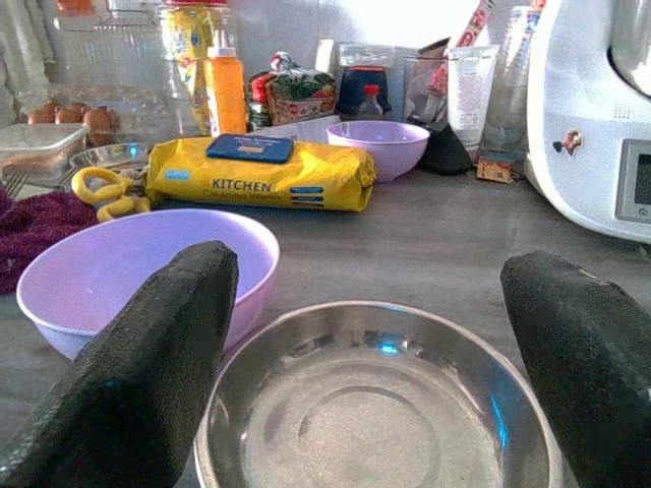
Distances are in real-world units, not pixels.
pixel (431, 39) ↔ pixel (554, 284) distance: 67 cm
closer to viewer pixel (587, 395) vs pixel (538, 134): Pixel (587, 395)
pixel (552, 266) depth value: 9 cm
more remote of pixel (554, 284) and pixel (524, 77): Pixel (524, 77)
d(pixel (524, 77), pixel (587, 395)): 61 cm
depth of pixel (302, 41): 70 cm
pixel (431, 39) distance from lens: 65 cm
